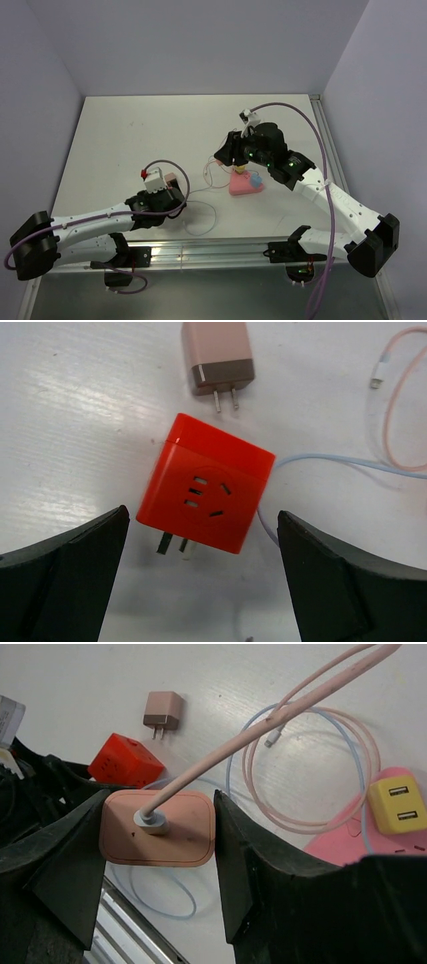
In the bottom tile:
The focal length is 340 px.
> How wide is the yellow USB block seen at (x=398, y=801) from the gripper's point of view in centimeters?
around 4.0 centimetres
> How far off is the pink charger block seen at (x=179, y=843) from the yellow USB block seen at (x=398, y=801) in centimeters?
around 20.1 centimetres
